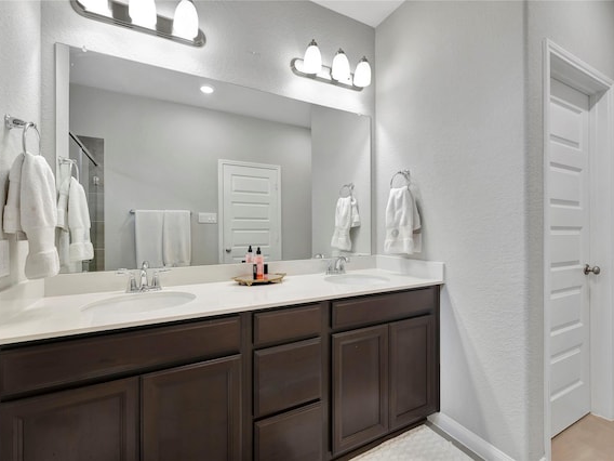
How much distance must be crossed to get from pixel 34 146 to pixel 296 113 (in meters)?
1.45

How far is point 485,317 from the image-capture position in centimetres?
163

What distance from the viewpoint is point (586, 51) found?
5.77ft

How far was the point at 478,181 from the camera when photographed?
5.44ft

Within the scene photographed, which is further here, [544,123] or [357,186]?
[357,186]

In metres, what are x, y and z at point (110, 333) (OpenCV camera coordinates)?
(-0.69, 0.36, 1.01)

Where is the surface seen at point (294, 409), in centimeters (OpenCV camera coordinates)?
(-6, 82, 136)

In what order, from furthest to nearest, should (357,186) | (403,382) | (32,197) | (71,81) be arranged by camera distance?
1. (357,186)
2. (403,382)
3. (71,81)
4. (32,197)

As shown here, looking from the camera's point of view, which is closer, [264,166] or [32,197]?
[32,197]

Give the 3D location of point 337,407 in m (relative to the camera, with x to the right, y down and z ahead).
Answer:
(0.15, 0.87, 1.48)

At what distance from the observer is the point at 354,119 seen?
230 cm

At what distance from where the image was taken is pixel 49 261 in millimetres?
1040

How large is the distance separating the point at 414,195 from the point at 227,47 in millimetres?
1508

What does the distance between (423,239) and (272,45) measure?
1600 millimetres

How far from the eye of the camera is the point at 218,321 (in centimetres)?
119

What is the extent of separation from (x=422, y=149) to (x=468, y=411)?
5.15 ft

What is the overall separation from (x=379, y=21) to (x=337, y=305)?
2.17 metres

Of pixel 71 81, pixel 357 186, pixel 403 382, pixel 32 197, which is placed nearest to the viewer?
pixel 32 197

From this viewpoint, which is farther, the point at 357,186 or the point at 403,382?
the point at 357,186

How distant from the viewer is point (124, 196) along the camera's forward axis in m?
1.53

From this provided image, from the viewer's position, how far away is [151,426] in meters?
1.06

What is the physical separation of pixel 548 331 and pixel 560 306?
384 mm

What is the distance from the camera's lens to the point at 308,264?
2.09 meters
